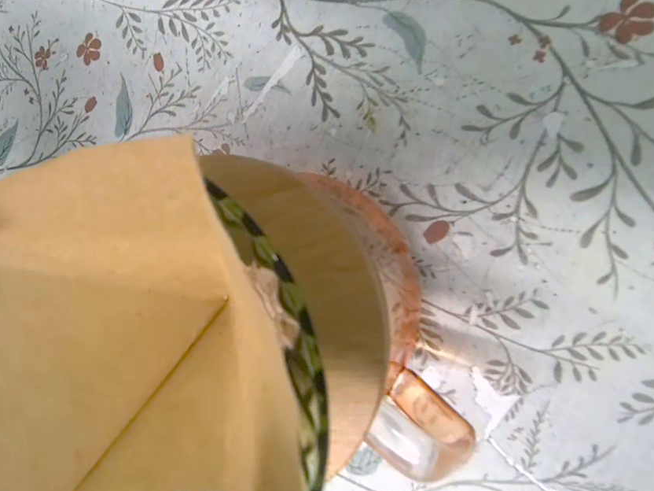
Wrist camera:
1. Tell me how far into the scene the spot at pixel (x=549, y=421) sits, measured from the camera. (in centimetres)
23.3 cm
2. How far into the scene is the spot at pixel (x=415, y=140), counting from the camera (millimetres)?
237 mm
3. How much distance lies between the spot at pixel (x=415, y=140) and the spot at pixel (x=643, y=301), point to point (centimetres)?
9.6 cm
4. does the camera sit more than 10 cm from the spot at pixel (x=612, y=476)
Yes
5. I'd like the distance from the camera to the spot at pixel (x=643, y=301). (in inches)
8.8 in
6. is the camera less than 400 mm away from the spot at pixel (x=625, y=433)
Yes
